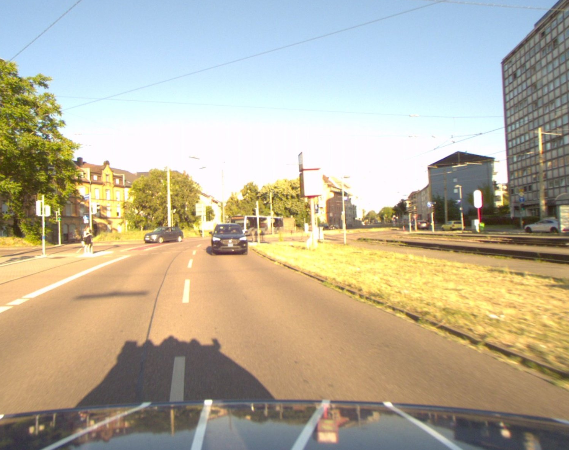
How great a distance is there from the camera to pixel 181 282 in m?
9.87

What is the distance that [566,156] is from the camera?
60432mm

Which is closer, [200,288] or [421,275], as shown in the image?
[200,288]

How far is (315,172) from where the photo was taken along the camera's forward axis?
63.2 feet

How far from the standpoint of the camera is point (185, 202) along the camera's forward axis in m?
54.9

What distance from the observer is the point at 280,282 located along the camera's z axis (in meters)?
10.2

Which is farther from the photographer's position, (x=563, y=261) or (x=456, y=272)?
(x=563, y=261)

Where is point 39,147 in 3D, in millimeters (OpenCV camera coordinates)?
(-20328, -6436, 25159)

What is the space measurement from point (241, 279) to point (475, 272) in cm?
729

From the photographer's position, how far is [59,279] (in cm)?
968

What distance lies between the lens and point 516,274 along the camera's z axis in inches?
486

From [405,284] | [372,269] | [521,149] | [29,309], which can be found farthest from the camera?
[521,149]

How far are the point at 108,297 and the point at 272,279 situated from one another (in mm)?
4768

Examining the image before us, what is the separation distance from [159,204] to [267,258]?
4446 cm

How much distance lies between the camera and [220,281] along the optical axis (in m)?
10.2

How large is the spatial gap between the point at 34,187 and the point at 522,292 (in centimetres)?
3647

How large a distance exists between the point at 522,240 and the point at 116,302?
94.5ft

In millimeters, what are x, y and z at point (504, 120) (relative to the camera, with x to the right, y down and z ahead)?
(39891, -19875, 77290)

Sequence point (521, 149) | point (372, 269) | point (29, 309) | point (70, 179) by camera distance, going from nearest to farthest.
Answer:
point (29, 309)
point (372, 269)
point (70, 179)
point (521, 149)

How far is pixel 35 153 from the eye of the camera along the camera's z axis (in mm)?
28887

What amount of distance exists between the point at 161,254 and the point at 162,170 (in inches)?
1662

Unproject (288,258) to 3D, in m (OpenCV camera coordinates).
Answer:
(-0.02, 1.49, 16.05)

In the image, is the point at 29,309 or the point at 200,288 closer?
the point at 29,309
